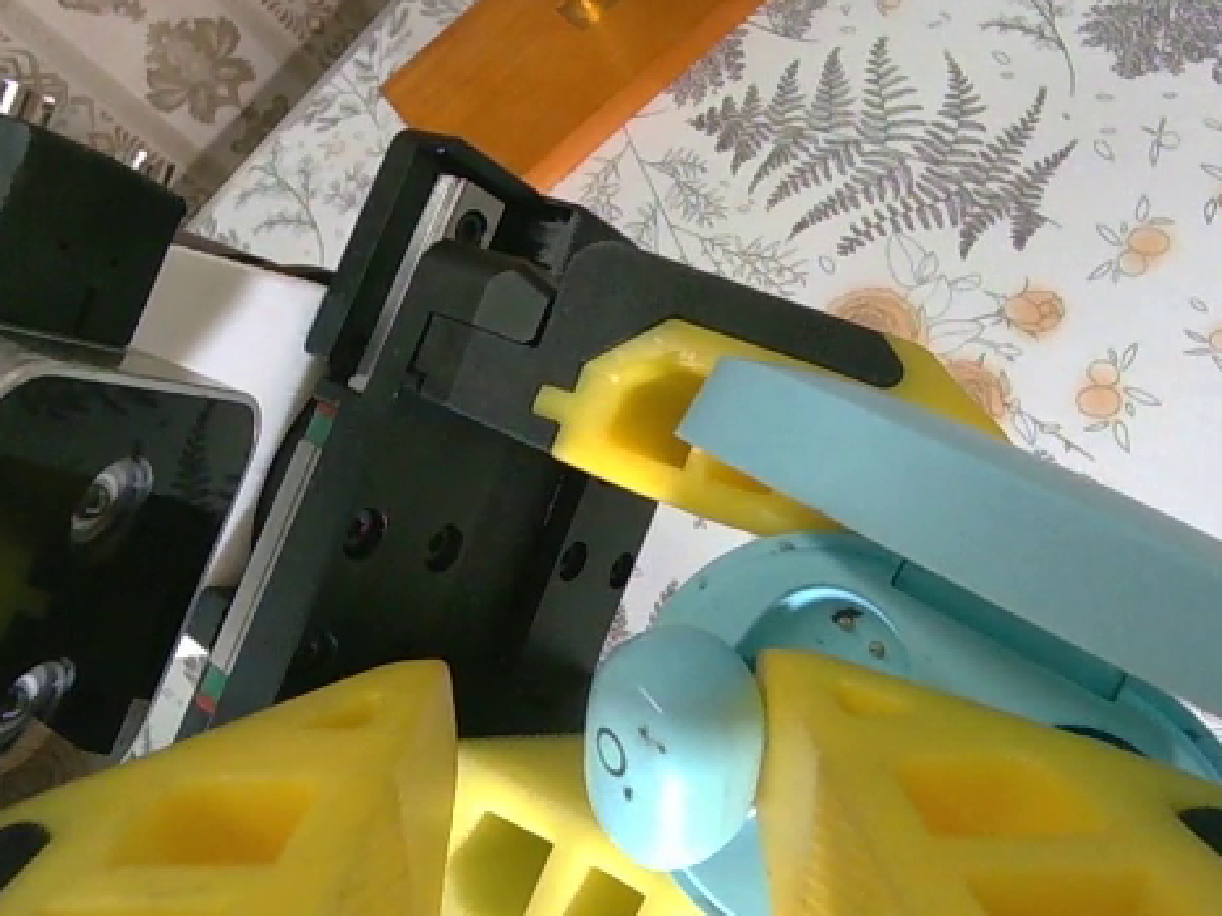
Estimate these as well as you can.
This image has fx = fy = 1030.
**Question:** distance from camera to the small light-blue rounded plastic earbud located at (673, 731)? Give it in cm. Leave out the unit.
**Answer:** 8.1

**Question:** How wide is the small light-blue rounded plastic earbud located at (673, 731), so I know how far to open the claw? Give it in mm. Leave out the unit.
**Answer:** 15

